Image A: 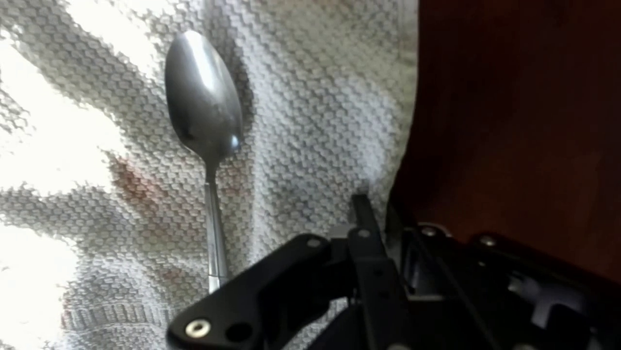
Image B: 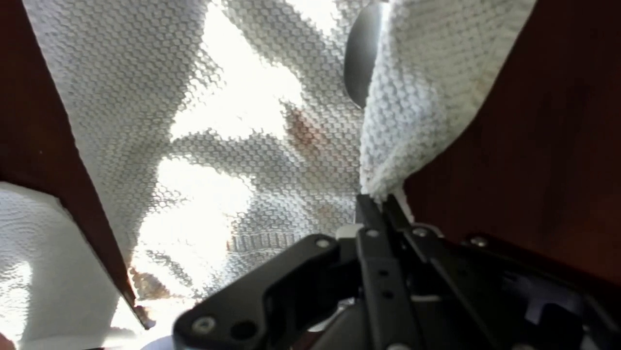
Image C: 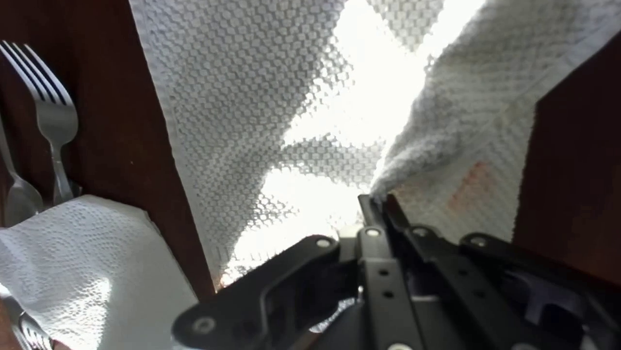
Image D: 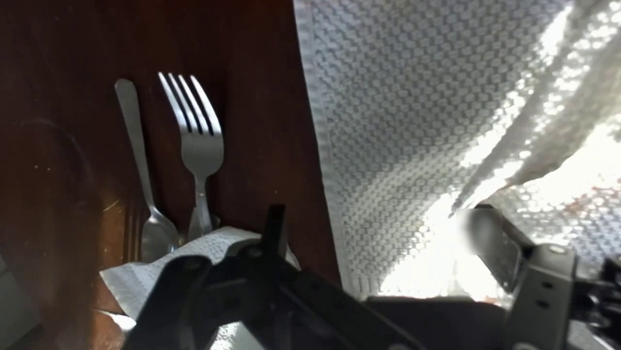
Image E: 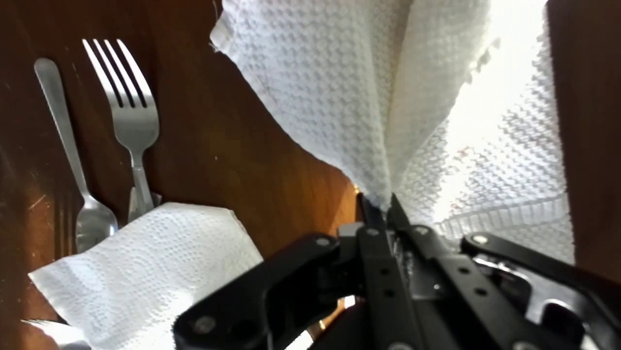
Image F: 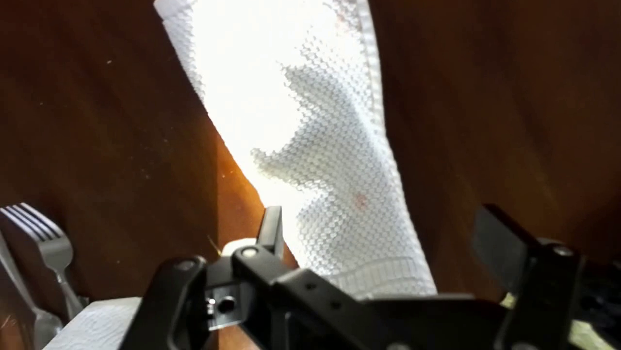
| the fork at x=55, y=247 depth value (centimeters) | 29 |
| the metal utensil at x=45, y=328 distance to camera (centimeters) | 31 |
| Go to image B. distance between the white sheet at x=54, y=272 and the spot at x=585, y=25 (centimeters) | 40 |
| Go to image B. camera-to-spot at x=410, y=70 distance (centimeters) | 15 |
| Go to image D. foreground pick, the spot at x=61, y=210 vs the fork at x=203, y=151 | fork at x=203, y=151 |
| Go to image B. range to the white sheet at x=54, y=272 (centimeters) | 30 |
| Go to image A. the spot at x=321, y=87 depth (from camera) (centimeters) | 15 |
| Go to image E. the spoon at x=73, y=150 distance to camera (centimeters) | 23 |
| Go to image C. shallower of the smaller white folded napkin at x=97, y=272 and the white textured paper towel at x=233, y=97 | white textured paper towel |
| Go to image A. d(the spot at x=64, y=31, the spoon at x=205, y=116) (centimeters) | 7 |
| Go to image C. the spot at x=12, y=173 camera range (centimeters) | 25 |
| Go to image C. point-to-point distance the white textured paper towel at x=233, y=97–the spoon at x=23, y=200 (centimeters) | 18 |
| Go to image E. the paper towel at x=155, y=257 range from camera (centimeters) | 25 |
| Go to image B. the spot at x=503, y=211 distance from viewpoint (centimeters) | 22 |
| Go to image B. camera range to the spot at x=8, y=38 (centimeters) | 21 |
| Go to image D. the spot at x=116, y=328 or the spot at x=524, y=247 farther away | spot at x=116, y=328 |
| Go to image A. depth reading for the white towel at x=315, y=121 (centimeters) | 16 |
